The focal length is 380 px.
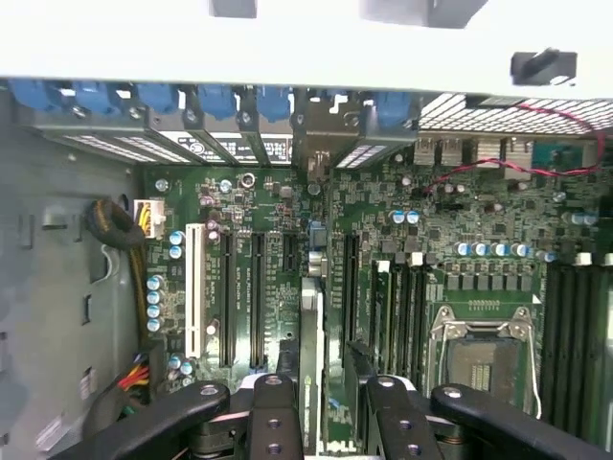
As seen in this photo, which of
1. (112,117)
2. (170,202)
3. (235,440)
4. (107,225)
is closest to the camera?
(235,440)

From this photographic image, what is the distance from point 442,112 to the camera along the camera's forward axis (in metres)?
0.181

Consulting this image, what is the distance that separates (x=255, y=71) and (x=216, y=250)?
0.546 ft

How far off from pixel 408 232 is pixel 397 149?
0.102 meters

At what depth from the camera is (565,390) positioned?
0.880ft

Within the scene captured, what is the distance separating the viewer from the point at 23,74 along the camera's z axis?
9.8 centimetres

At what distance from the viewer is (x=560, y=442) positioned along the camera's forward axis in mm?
78

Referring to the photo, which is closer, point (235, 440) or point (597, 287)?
point (235, 440)

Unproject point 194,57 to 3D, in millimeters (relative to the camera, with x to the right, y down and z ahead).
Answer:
(-29, -47, 98)

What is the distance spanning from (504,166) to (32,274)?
0.821 ft

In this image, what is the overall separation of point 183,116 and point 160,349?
165 mm

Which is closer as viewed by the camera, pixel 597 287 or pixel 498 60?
pixel 498 60

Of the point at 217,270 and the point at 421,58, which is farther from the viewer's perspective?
the point at 217,270

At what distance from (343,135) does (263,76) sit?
0.047 metres

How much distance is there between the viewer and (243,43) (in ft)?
0.324

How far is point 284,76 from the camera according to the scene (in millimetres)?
100

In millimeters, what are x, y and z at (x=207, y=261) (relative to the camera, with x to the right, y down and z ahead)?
(-65, 18, 250)

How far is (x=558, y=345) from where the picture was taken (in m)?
0.264

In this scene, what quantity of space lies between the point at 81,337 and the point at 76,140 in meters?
0.098

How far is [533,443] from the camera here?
7.8cm

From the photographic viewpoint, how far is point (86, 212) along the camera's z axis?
189mm

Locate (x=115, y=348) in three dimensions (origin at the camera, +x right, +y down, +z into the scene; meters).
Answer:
(-0.114, 0.068, 0.224)

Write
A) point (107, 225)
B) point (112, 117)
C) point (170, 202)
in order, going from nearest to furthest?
point (112, 117) → point (107, 225) → point (170, 202)
